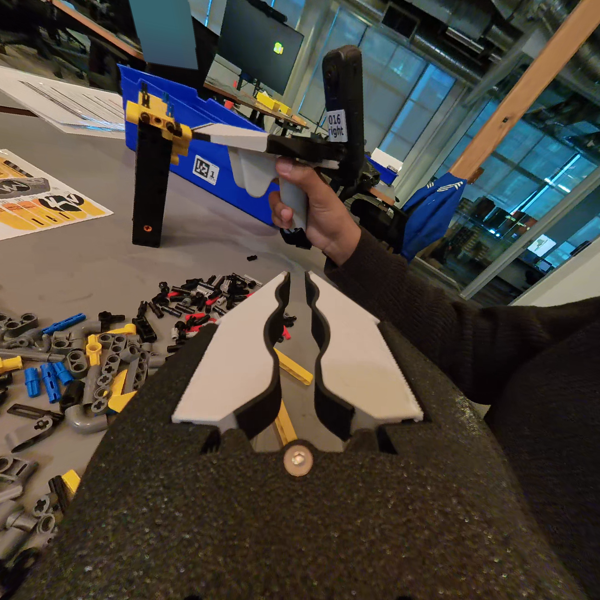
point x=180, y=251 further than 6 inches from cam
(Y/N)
Y
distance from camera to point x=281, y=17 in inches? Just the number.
171.2
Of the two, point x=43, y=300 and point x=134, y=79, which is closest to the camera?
point x=43, y=300
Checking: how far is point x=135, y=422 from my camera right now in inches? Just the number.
2.5
